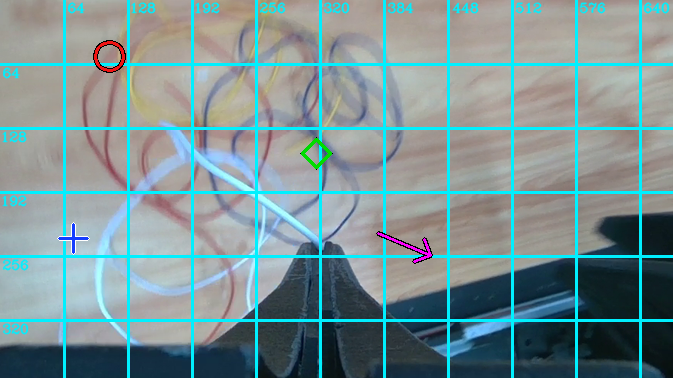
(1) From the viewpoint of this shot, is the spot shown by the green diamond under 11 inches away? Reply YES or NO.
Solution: NO
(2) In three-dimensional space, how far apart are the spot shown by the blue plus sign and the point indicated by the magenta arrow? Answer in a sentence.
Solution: distance from the spot shown by the blue plus sign to the point indicated by the magenta arrow is roughly 11.4 inches
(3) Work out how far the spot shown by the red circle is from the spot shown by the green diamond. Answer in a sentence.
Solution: Taking depth into account, the spot shown by the red circle and the spot shown by the green diamond are 6.9 inches apart.
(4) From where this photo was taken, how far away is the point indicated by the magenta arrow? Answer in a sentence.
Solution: The distance from the camera to the point indicated by the magenta arrow is 17.5 inches.
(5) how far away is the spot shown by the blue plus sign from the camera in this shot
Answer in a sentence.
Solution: The scene depth at the spot shown by the blue plus sign is 14.1 inches.
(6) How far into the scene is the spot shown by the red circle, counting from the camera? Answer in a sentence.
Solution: The estimated depth of the spot shown by the red circle from the camera is 14.6 inches.
